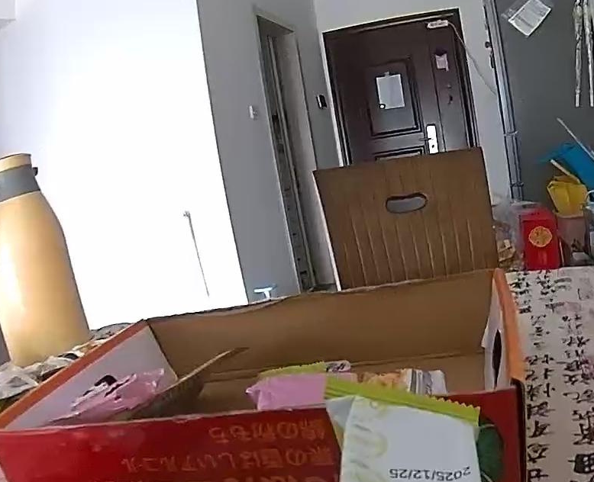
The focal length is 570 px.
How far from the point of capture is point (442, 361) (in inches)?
17.27

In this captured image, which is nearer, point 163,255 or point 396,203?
point 396,203

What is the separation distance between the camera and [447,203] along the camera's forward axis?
126.6 cm

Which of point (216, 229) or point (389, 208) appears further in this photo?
point (216, 229)

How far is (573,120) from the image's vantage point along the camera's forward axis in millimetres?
2774

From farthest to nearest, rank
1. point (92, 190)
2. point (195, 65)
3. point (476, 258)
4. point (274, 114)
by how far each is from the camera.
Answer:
point (274, 114) → point (92, 190) → point (195, 65) → point (476, 258)

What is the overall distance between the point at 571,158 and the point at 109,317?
2.73 metres

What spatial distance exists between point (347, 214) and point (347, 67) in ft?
12.74

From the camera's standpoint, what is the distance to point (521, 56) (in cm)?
281.1

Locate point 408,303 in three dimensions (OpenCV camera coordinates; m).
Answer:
(0.089, 0.050, 0.448)

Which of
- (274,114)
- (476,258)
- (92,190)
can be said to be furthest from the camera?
(274,114)

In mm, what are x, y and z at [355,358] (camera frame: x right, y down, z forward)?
(49, 99, 471)

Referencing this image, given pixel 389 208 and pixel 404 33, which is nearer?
pixel 389 208

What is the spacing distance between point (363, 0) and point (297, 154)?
1.61 m

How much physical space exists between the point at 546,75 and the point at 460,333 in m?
2.80

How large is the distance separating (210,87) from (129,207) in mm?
801

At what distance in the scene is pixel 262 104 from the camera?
361.3 cm

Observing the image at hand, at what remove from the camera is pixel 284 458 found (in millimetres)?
250

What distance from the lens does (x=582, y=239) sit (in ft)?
6.57

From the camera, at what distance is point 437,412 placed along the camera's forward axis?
0.469 ft

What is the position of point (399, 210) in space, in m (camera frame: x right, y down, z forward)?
(0.228, -0.072, 1.276)

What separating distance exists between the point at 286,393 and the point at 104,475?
0.384 feet

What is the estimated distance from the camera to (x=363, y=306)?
0.46 metres
